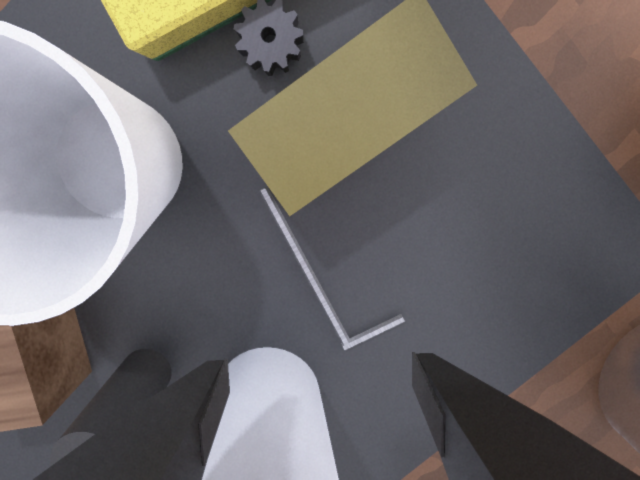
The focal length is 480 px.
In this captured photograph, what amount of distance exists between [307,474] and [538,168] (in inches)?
6.16

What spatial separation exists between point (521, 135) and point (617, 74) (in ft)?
0.151

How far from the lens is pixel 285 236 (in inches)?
8.29

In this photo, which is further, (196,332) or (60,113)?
(196,332)

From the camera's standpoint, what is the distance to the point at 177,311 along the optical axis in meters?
0.221

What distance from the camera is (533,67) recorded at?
0.200 metres

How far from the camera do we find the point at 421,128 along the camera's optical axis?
8.08 inches

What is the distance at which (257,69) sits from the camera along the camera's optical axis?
19.9 centimetres

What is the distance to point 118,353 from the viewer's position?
22.5 cm

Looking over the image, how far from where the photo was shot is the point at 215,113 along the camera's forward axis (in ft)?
0.664

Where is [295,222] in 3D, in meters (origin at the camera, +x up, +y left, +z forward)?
(0.008, 0.011, 0.213)

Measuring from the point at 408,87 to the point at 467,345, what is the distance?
0.425 feet

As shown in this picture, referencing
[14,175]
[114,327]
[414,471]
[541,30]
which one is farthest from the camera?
[414,471]

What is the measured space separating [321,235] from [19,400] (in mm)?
135

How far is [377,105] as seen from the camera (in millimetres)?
155

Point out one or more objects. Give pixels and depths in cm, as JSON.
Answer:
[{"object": "hex key", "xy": [316, 284], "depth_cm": 21.6}, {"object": "cylinder", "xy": [116, 398], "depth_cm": 18.4}, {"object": "gear", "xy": [266, 27], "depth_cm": 18.2}, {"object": "cube", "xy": [39, 369], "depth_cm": 18.9}, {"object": "cup", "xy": [271, 422], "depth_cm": 15.8}, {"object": "block", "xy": [354, 104], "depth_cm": 15.5}]

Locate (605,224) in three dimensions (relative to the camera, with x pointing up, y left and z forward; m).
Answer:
(0.007, -0.128, 0.216)

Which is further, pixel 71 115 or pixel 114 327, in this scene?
pixel 114 327
